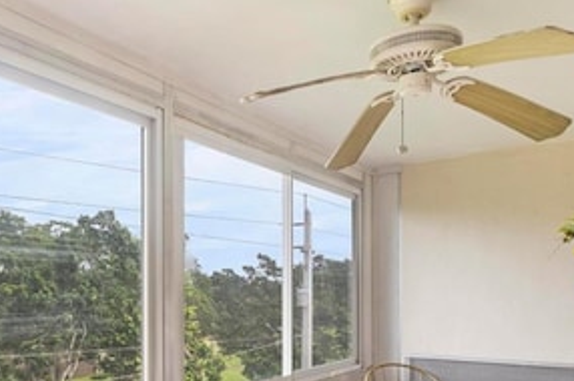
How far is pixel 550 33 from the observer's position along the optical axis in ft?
4.72

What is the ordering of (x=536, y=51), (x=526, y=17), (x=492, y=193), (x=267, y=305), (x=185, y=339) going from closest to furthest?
(x=536, y=51)
(x=526, y=17)
(x=185, y=339)
(x=267, y=305)
(x=492, y=193)

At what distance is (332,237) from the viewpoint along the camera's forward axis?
4.00 m

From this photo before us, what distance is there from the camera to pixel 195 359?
2.58 metres

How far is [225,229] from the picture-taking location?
293 cm

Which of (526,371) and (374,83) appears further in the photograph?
(526,371)

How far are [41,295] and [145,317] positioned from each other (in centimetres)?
51

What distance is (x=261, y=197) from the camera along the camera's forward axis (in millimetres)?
3286

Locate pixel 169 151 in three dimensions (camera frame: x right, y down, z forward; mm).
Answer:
(-537, -159, 2508)

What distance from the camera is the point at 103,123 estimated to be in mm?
2295

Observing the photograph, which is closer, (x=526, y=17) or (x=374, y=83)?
(x=526, y=17)

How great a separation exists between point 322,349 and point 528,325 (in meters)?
1.41

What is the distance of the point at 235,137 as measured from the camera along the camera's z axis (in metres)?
3.01

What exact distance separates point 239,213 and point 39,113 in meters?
1.28

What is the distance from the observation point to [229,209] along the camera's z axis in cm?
298

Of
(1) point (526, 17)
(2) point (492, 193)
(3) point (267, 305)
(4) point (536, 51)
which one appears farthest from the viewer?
(2) point (492, 193)

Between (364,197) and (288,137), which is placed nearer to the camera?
(288,137)

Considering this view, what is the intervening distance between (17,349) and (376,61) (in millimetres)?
1529

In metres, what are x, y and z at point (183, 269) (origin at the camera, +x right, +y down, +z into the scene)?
(-0.50, 0.38, 2.56)

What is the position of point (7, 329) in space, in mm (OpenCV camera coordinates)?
(-970, 482, 1789)

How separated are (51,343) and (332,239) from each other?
2.39m

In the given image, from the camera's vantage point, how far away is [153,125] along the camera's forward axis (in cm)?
250

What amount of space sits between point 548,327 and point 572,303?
0.71 ft
